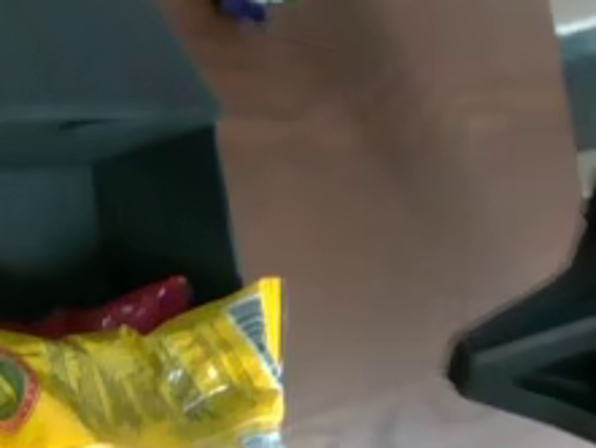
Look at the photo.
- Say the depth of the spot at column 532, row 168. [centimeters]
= 86.5
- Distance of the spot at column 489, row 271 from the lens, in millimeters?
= 753
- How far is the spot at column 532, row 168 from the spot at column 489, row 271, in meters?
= 0.157
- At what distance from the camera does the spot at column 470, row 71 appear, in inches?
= 30.6
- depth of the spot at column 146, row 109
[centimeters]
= 32.3
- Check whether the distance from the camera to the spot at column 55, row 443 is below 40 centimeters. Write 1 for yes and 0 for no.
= 1
